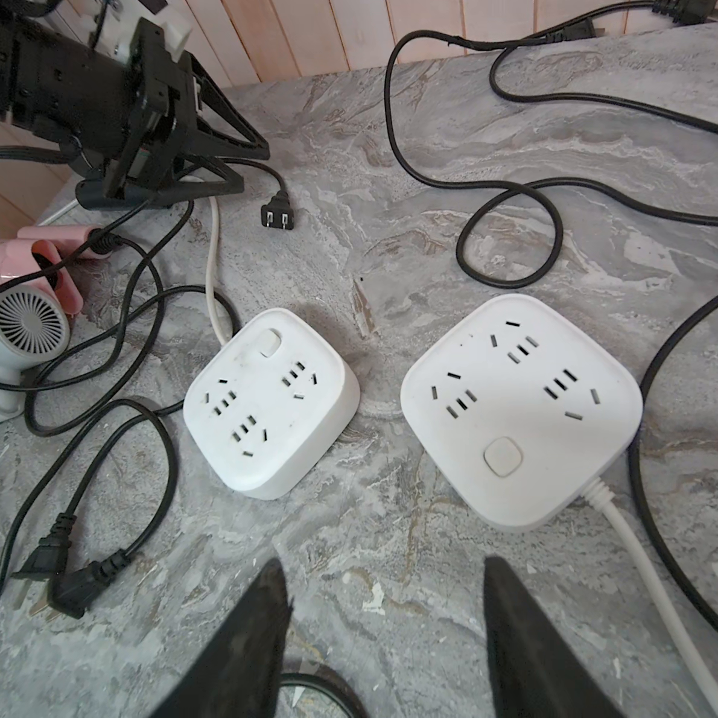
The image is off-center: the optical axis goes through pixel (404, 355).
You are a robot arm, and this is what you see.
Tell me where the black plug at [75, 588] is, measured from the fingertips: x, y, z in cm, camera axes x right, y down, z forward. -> (-18.9, 8.4, 14.9)
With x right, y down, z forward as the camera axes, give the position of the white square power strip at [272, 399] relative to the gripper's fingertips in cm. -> (-7.1, -2.3, 15.5)
